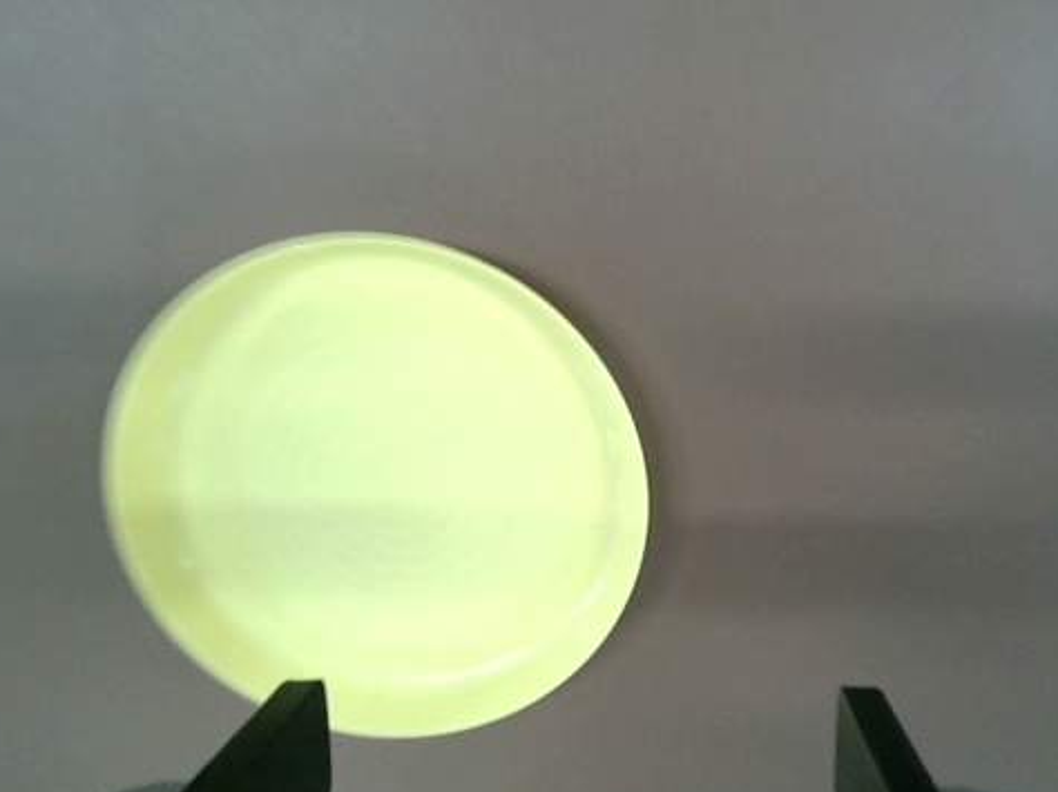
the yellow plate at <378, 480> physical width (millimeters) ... 188
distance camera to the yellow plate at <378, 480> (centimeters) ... 30.8
